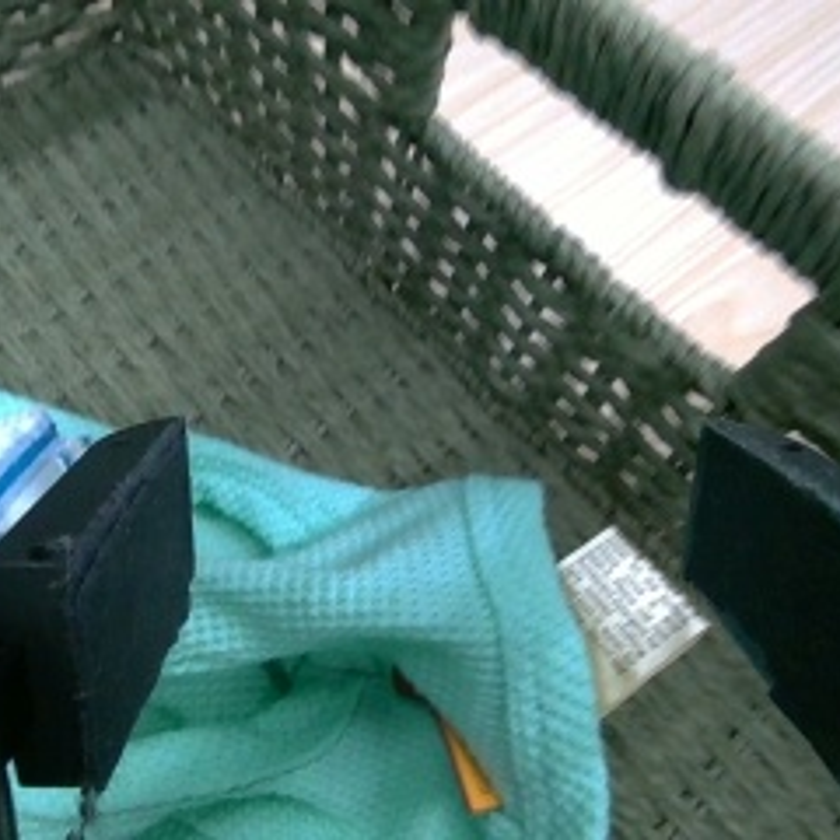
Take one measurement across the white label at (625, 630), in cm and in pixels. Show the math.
True span ≈ 3.4 cm
Edge pixels: (566, 556), (658, 671)
Span in pixels = √((658 - 566)² + (671 - 556)²) = 147 px
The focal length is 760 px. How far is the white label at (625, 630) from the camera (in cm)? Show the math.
Depth = focal length · true span / span in pixels = 760 · 3.4 / 147 = 17.6 cm
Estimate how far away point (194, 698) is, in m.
0.16
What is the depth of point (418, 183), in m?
0.18
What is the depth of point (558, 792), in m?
0.13
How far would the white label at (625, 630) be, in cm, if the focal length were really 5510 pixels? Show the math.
Depth = focal length · true span / span in pixels = 5510 · 3.4 / 147 = 127.4 cm
